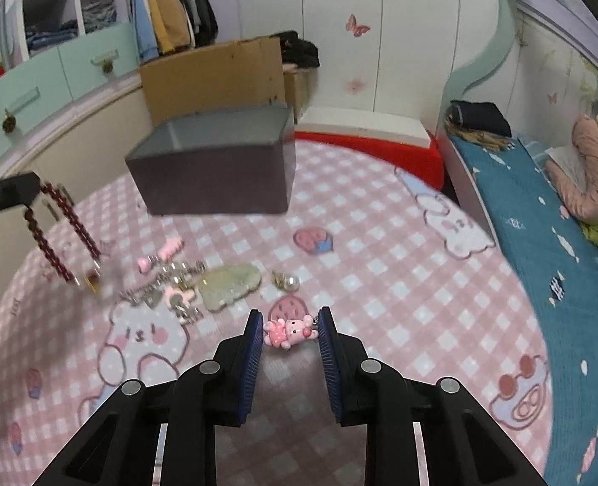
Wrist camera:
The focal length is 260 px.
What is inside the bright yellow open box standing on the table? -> The open box on the table is dark grey, not bright yellow, and its contents can't be seen from here.
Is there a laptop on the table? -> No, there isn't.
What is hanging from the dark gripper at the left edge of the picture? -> It is a string of dark red beads.
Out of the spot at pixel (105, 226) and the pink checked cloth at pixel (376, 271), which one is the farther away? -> The spot at pixel (105, 226).
